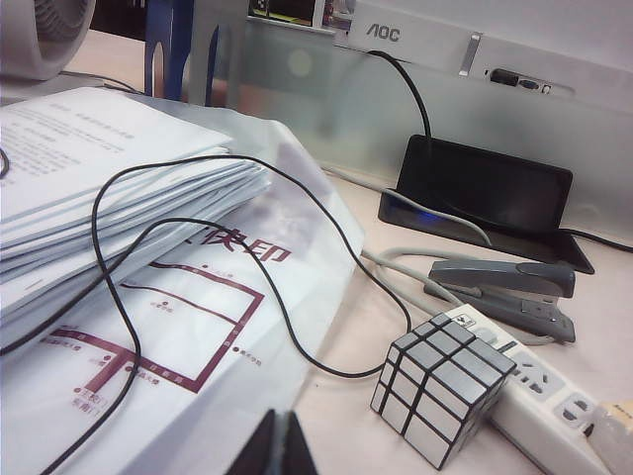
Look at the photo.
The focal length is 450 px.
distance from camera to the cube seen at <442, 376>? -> 0.255 m
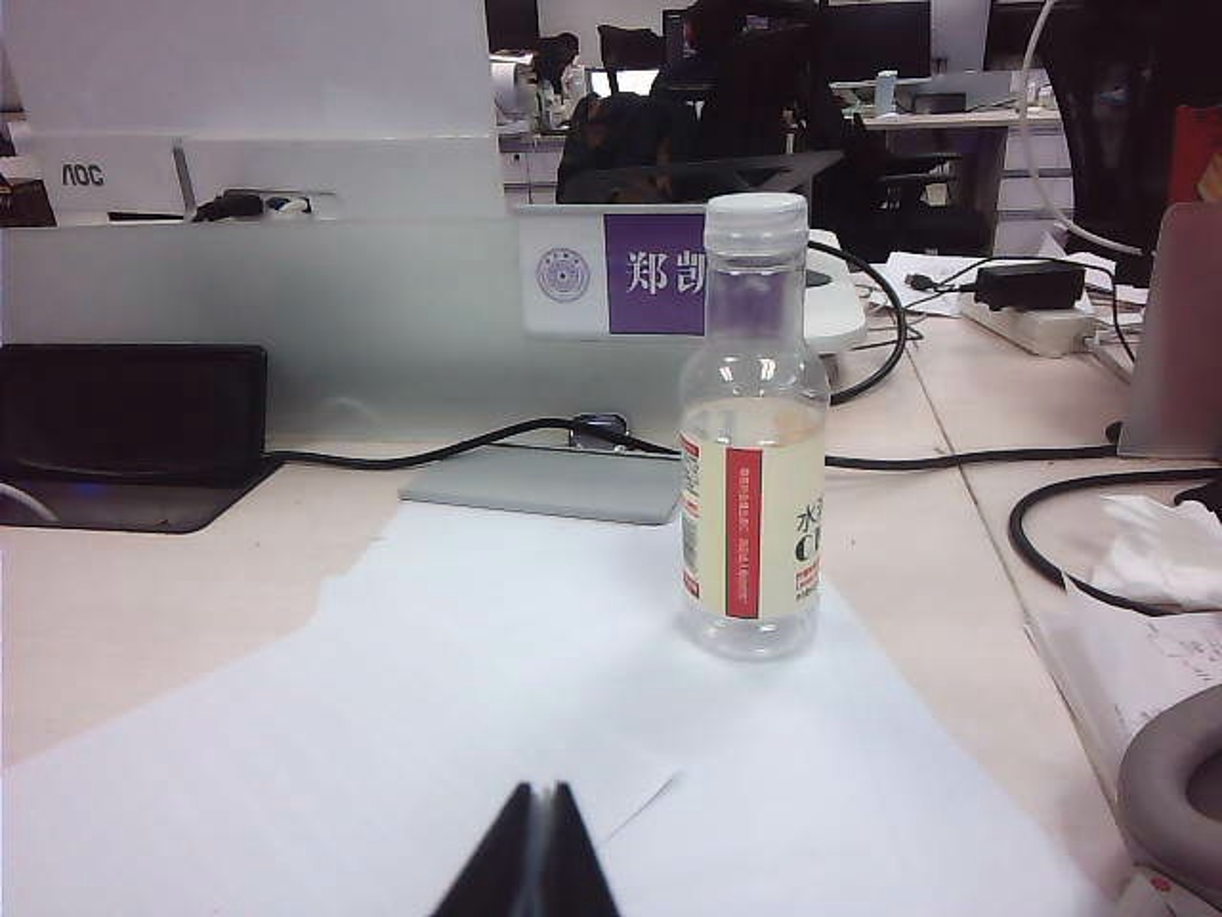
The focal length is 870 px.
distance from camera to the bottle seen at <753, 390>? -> 0.352 m
